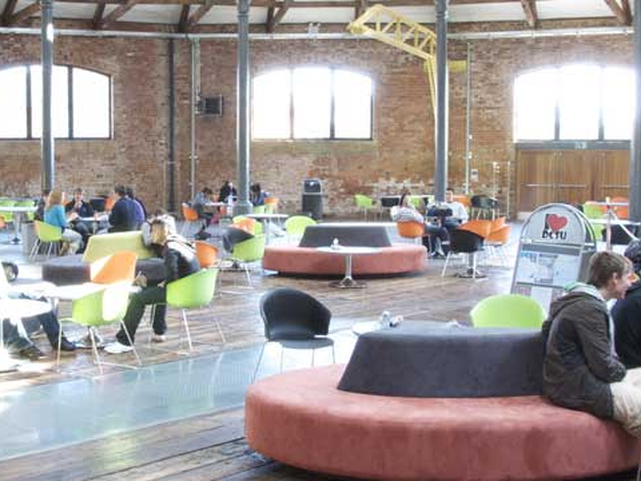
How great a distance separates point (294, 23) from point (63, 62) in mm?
4690

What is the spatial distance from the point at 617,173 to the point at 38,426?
1829 centimetres

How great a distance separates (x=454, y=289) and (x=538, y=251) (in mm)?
3488

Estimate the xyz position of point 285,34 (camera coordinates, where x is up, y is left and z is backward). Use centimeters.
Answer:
(407, 70, -2345)

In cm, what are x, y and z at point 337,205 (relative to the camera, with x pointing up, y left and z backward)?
(72, -33, -2417)

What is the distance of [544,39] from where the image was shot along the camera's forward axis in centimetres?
2305

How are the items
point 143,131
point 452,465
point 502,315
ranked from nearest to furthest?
point 452,465 → point 502,315 → point 143,131

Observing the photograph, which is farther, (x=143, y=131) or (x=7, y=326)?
(x=143, y=131)

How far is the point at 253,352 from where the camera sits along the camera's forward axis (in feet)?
27.8

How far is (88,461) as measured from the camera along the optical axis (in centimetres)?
544

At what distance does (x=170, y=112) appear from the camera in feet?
76.8

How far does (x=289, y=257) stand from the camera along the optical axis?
44.0ft

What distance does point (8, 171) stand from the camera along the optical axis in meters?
21.9

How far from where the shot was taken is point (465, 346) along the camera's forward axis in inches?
210

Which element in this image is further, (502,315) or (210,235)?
(210,235)

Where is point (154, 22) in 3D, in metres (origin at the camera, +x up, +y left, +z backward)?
(4.30, 3.26, -23.15)

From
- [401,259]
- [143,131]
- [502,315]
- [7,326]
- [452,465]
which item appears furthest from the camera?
[143,131]

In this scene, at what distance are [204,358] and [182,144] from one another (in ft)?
51.9

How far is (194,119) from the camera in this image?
23508mm

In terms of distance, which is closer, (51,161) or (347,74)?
(51,161)

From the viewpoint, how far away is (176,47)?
918 inches

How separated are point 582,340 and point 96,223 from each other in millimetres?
12016

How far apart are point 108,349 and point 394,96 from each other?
1613cm
